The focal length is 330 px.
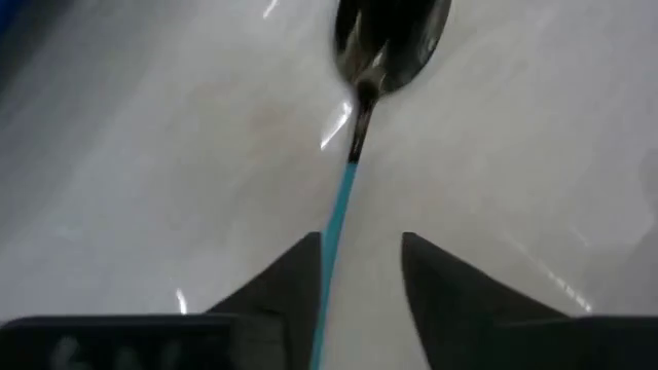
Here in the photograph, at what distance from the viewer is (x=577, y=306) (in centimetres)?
19.2

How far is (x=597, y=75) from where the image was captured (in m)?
0.158

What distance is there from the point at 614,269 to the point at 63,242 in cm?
28.8

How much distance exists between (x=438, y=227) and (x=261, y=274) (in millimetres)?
119

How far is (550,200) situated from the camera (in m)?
0.173

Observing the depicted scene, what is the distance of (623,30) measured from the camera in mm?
154

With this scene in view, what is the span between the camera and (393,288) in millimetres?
176

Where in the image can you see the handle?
[328, 278]

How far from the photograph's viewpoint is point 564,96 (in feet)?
0.522

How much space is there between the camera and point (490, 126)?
159mm

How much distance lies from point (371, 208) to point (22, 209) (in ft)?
0.517

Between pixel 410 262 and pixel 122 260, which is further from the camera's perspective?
pixel 122 260

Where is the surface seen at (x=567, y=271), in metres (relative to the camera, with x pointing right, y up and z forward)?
(0.132, -0.047, 0.185)

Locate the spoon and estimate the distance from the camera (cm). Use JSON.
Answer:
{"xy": [389, 41], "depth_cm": 13.8}

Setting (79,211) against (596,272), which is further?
(596,272)

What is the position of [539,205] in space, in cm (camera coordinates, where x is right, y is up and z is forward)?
(10.8, -0.9, 17.2)

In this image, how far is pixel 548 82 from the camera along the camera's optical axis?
157 mm

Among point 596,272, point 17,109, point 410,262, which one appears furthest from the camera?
point 596,272

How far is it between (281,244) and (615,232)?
0.597 ft
